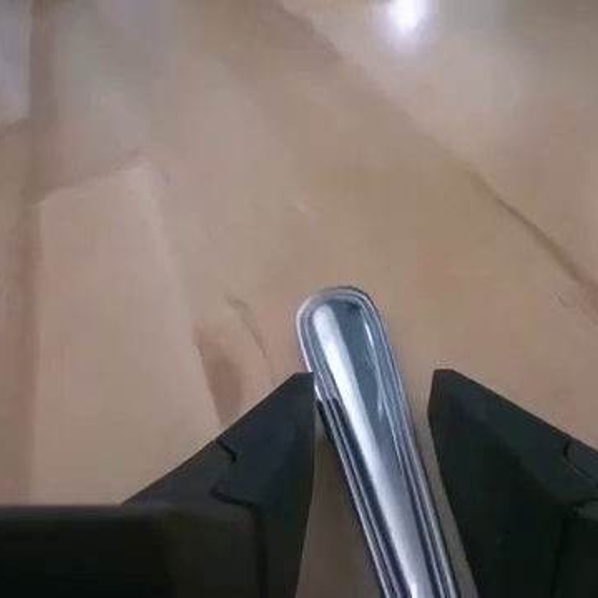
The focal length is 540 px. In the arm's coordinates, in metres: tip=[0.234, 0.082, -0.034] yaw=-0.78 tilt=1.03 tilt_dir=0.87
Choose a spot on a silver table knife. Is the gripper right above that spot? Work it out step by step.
Silver table knife: pixel (344, 341)
Going straight down, the gripper lands at: (384, 393)
Error right in the picture ~ -0.007 m
Error up in the picture ~ 0.009 m
Picture right, in the arm's axes = (cos(yaw), sin(yaw)) = (cos(-0.78), sin(-0.78)) = (0.711, -0.703)
Picture up, in the arm's axes = (-sin(yaw), cos(yaw)) = (0.703, 0.711)
Move = error right * picture right + error up * picture up = -0.007 * (0.711, -0.703) + 0.009 * (0.703, 0.711) = (0.001, 0.011) m
Goal = tip + move = (0.234, 0.082) + (0.001, 0.011) = (0.235, 0.093) m
Length of the move = sqrt(0.001**2 + 0.011**2) = 0.011 m
Lined up (within 0.02 m)? 0.011 < 0.02, so yes
